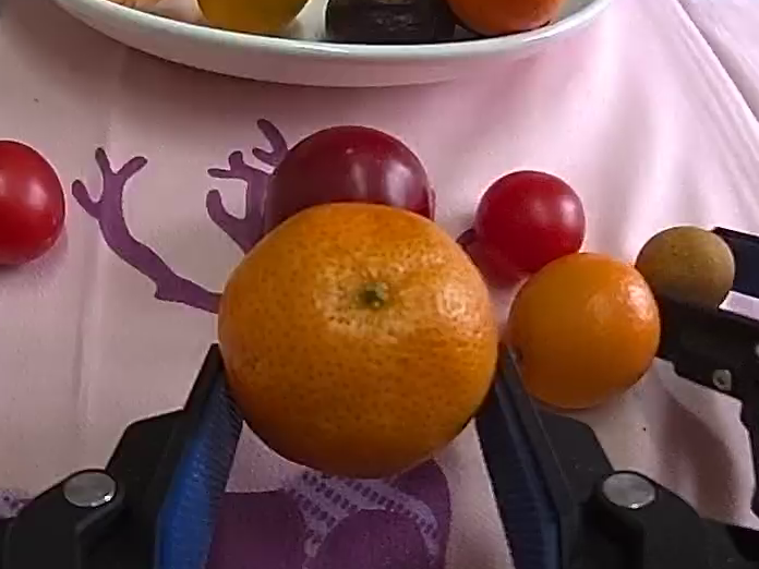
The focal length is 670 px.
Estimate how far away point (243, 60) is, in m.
0.175
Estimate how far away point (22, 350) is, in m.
0.140
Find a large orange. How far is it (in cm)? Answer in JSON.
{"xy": [357, 334], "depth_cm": 9.3}
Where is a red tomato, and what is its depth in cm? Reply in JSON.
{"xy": [5, 195], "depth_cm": 13.9}
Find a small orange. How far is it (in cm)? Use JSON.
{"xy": [581, 334], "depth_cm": 13.9}
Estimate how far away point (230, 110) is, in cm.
20.0
